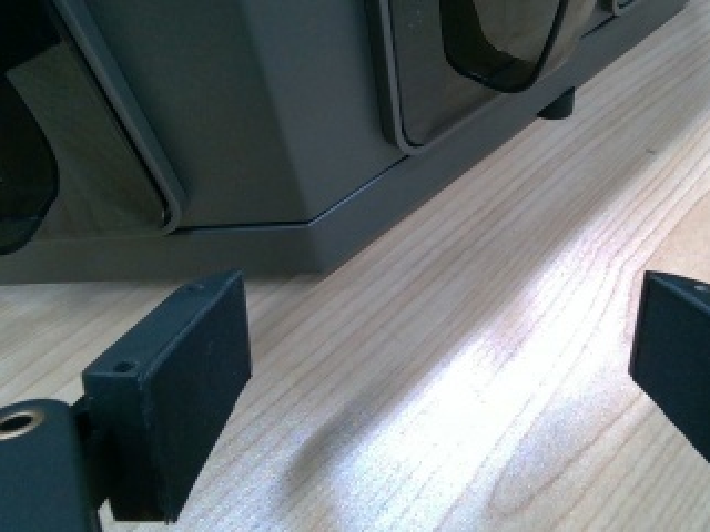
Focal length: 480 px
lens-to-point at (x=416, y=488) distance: 15.4 cm
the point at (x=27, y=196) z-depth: 17.4 cm
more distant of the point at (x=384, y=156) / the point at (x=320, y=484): the point at (x=384, y=156)
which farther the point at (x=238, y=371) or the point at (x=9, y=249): the point at (x=9, y=249)
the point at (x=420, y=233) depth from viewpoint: 23.3 cm
